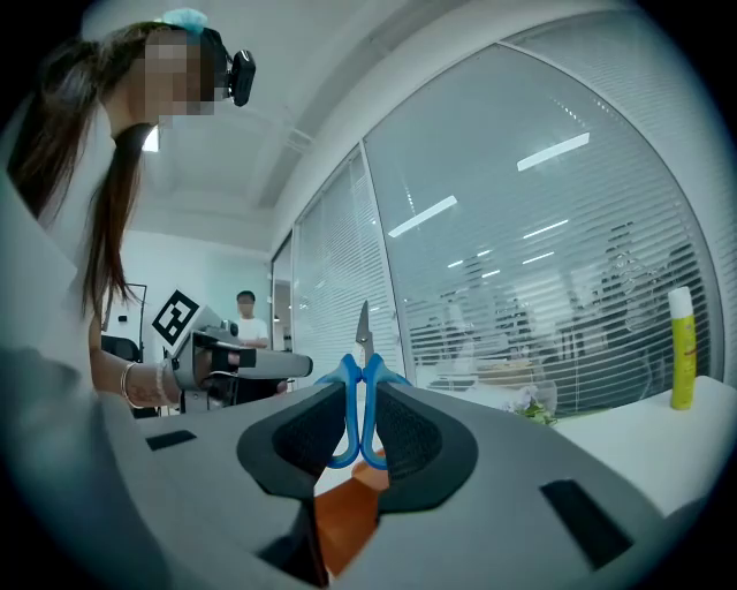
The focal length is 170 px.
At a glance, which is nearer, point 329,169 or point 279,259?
point 329,169

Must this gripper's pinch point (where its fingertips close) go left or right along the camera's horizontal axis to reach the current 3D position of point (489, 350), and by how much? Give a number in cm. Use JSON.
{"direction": "right", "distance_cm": 35.3}

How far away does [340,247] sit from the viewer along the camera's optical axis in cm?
100.2

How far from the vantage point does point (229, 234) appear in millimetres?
1935

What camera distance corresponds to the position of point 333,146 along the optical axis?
1225 mm

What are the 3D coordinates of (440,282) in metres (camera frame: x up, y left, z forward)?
(0.037, -0.241, 0.558)

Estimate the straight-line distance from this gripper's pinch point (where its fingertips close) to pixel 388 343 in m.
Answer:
0.595

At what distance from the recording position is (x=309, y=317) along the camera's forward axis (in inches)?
47.25

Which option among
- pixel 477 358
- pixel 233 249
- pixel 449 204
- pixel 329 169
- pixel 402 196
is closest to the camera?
pixel 477 358

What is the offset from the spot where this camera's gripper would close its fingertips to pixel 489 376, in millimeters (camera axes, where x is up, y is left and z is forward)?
(-183, -355, 305)

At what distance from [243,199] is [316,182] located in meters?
1.727

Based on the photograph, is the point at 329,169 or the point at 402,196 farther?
the point at 329,169

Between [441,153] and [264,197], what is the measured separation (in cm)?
265.8

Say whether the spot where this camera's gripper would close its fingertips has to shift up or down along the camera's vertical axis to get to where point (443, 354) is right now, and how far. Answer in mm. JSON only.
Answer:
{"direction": "down", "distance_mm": 144}

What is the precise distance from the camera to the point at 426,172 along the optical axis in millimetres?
617

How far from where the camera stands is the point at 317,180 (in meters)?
1.340

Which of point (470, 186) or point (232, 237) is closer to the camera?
point (470, 186)

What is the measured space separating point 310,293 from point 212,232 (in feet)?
6.360

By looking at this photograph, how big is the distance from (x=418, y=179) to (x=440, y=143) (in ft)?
0.628

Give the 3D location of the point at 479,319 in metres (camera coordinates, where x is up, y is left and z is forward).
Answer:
(-0.076, -0.326, 0.457)

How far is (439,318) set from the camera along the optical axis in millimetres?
549

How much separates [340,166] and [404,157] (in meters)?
0.630

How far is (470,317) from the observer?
0.478m

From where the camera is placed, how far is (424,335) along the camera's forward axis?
581mm

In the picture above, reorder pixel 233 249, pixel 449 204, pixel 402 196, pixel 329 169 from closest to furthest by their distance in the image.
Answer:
pixel 449 204, pixel 402 196, pixel 329 169, pixel 233 249

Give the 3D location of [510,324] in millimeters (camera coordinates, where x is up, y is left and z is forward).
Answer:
(-83, -387, 393)

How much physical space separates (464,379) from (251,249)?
2.640 meters
